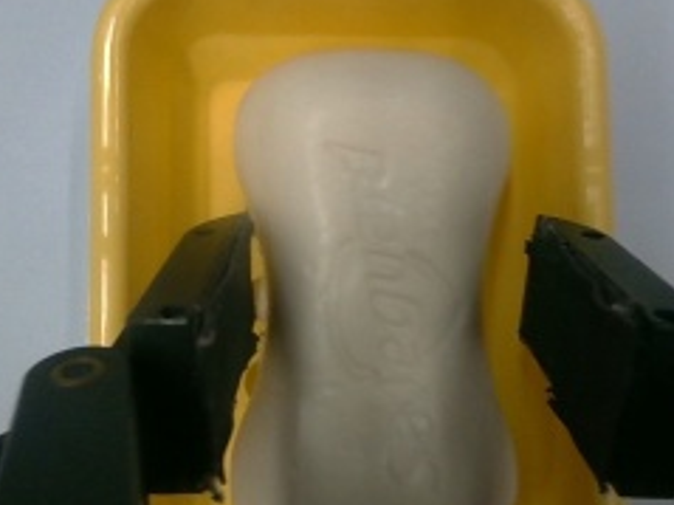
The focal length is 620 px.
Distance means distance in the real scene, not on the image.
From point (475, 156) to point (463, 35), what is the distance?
0.157 feet

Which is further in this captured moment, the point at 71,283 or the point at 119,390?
the point at 71,283

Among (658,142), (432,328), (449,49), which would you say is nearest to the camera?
(432,328)

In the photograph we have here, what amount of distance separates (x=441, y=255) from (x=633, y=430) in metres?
0.031

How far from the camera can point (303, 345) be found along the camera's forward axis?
8.5 cm

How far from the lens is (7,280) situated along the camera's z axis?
13.6 centimetres

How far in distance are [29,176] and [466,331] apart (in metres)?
0.105

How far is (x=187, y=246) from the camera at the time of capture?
3.56 inches

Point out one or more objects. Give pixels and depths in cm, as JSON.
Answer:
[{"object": "pale cream soap bar", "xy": [373, 323], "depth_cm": 8.4}, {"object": "yellow soap dish", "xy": [105, 111], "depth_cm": 10.6}]

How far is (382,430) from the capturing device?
3.28 inches

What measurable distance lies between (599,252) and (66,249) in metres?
0.111

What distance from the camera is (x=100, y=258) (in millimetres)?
106

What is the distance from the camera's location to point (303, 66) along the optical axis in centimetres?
8.9

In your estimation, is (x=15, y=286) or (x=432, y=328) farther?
(x=15, y=286)

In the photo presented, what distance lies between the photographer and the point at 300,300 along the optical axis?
85 millimetres

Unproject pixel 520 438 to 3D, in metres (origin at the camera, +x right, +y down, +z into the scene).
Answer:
(0.031, 0.031, 0.105)

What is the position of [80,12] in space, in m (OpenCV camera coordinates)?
(-0.060, -0.056, 0.140)

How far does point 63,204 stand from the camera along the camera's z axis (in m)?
0.138
